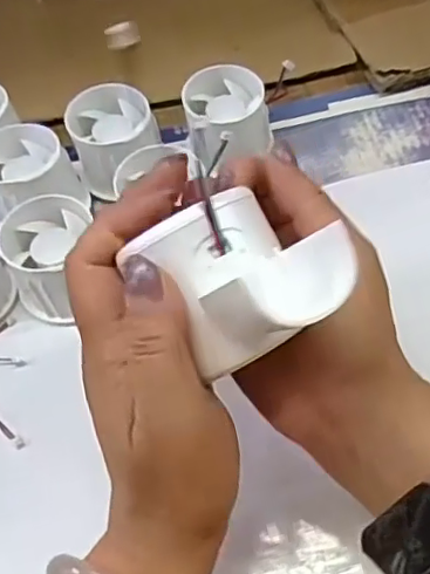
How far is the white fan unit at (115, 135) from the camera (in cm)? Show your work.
Edge pixels: (76, 94), (114, 200)
Physical size: about 7.1 cm
Size in the image = sqrt((114 - 76)^2 + (200 - 94)^2) = 113 px
Focal length: about 660 px
Depth = focal length * physical size / size in the image = 660 * 7.1 / 113 = 41.5 cm
